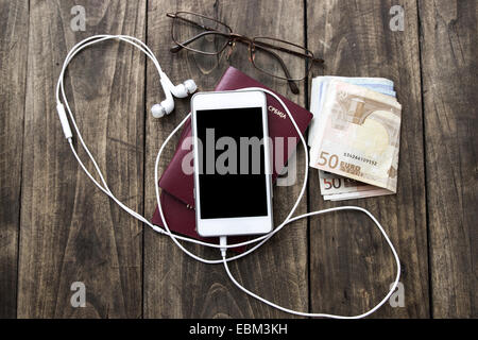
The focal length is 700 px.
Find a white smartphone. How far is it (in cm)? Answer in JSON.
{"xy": [232, 164], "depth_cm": 63.0}
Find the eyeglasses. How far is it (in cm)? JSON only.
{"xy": [257, 47], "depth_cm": 65.9}
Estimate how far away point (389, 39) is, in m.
0.661
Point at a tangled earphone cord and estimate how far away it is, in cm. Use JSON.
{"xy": [161, 149], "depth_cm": 64.7}
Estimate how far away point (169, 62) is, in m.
0.657
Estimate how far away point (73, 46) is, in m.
0.661
